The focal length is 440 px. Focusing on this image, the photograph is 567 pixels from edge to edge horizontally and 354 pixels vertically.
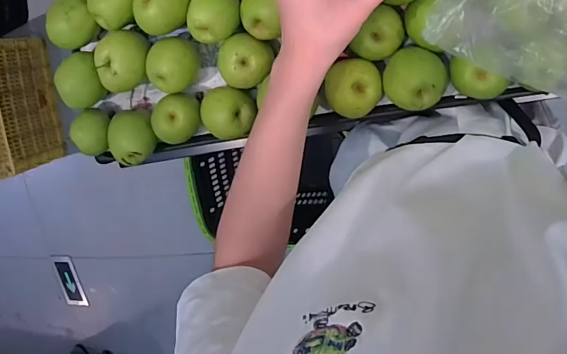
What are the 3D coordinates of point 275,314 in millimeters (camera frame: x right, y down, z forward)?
(-7, 103, 316)

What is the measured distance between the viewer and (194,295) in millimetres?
414

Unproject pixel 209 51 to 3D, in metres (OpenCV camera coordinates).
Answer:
(-0.108, -0.177, 0.598)

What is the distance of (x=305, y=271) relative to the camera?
0.339 m

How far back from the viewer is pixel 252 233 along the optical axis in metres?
0.444

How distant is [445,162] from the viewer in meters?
0.402

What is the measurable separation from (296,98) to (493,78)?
0.796 feet

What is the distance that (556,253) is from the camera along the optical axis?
21.6 centimetres

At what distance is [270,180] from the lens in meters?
0.435

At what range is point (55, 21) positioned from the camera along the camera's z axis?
1.809ft

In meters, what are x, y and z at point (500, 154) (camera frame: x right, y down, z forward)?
(0.212, -0.021, 0.390)

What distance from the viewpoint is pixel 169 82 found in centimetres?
55.2

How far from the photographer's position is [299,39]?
0.382 m

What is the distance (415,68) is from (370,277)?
27.8cm

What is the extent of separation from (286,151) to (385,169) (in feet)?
0.327
